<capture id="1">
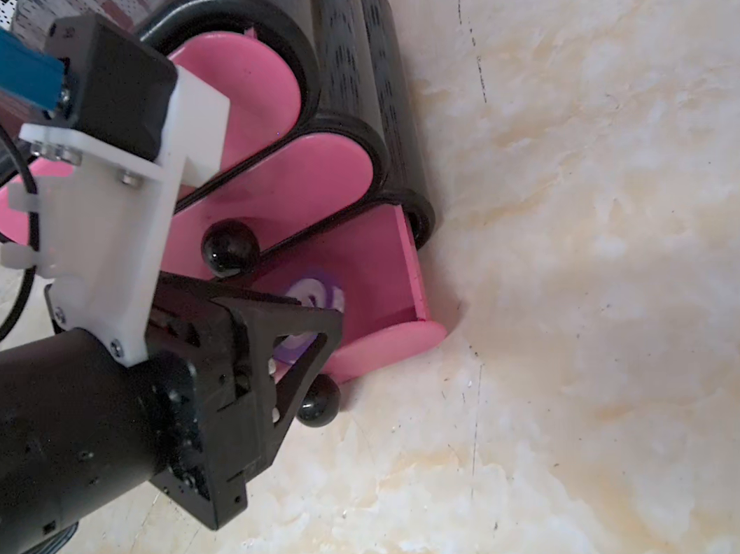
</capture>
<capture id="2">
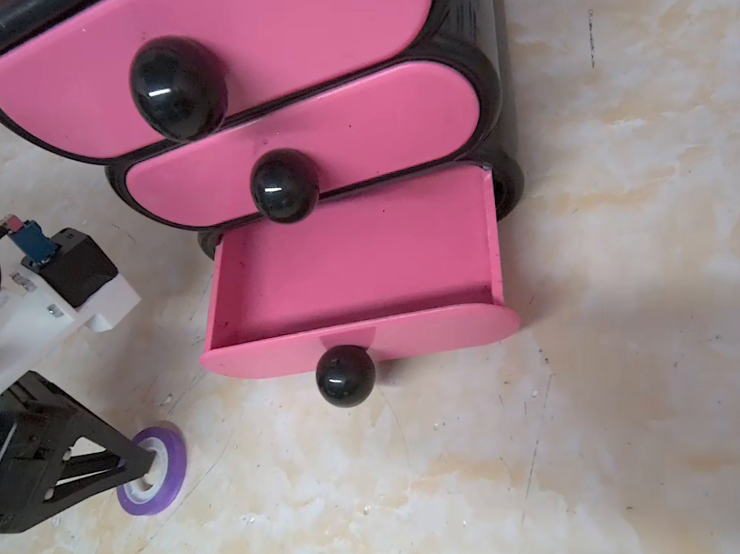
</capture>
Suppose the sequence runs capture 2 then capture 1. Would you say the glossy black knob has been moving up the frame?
No
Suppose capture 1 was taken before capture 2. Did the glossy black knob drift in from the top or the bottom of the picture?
The bottom
